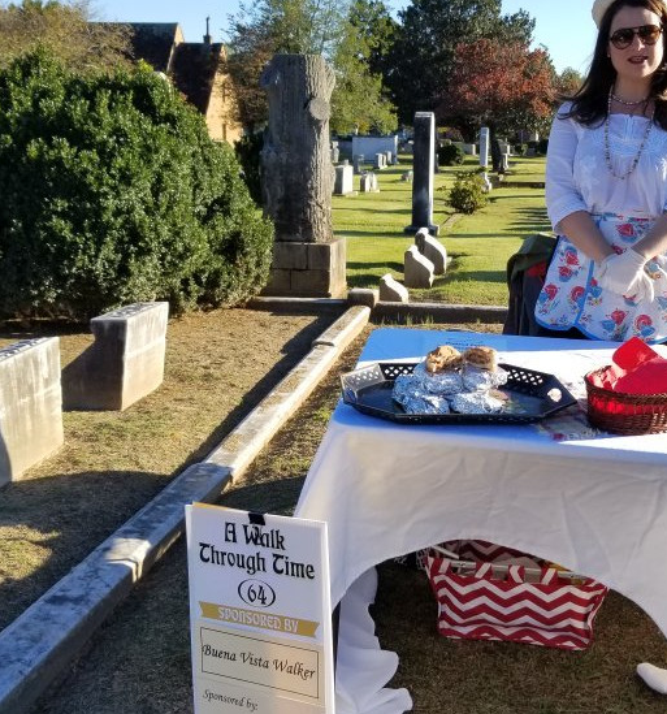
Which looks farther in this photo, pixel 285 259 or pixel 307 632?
pixel 285 259

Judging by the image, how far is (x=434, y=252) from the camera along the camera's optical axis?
10152 mm

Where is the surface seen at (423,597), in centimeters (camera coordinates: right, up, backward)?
(33, -88, -306)

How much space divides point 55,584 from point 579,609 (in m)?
1.87

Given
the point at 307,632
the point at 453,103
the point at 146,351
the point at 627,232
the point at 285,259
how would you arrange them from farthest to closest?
the point at 453,103, the point at 285,259, the point at 146,351, the point at 627,232, the point at 307,632

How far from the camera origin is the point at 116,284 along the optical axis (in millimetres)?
6587

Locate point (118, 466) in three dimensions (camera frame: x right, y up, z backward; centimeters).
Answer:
(-109, -56, -435)

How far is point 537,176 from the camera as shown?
28.3 m

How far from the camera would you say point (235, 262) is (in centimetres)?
775

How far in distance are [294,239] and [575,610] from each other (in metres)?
6.36

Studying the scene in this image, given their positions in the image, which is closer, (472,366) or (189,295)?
(472,366)

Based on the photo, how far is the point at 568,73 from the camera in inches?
2142

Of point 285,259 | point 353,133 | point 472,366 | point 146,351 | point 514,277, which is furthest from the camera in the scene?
point 353,133

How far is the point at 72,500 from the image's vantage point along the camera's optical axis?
3944 millimetres

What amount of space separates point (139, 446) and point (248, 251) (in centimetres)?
348

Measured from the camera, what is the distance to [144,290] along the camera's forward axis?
679cm

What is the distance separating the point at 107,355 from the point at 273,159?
13.2 feet

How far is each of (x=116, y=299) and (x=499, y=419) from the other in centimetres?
502

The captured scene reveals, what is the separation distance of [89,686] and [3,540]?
43.4 inches

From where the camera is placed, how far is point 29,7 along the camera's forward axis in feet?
105

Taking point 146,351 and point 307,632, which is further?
point 146,351

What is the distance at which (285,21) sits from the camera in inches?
1481

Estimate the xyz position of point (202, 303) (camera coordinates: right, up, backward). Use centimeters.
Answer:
(-121, 50, -781)
